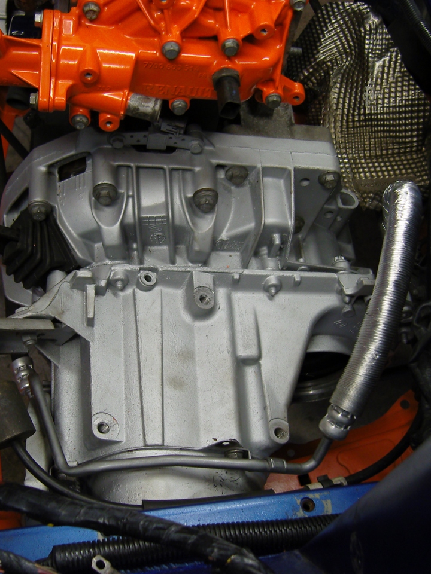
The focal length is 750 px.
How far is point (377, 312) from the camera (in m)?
0.62
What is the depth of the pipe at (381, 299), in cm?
64.5
